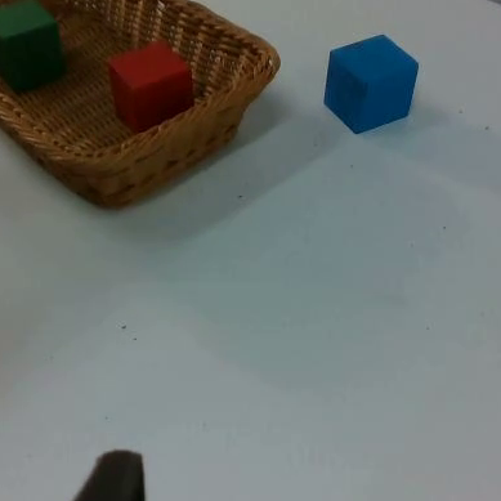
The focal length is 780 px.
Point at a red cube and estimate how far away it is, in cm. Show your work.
Location: (150, 77)
Edge pixels: (114, 98), (189, 73)
Apparent size = sqrt((189 - 114)^2 + (98 - 73)^2) = 79 px
Physical size: about 6.3 cm
Depth = focal length * physical size / apparent size = 780 * 6.3 / 79 = 62.2 cm
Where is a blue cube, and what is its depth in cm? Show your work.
Location: (371, 75)
Edge pixels: (324, 98), (417, 67)
Apparent size = sqrt((417 - 324)^2 + (98 - 67)^2) = 98 px
Physical size: about 7.5 cm
Depth = focal length * physical size / apparent size = 780 * 7.5 / 98 = 59.7 cm
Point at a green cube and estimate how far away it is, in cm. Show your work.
Location: (21, 35)
Edge pixels: (12, 4), (36, 87)
Apparent size = sqrt((36 - 12)^2 + (87 - 4)^2) = 86 px
Physical size: about 6.9 cm
Depth = focal length * physical size / apparent size = 780 * 6.9 / 86 = 62.6 cm
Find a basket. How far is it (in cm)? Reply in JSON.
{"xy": [110, 9], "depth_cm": 70.8}
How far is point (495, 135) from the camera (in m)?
0.614
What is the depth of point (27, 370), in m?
0.485
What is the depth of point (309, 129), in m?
0.631
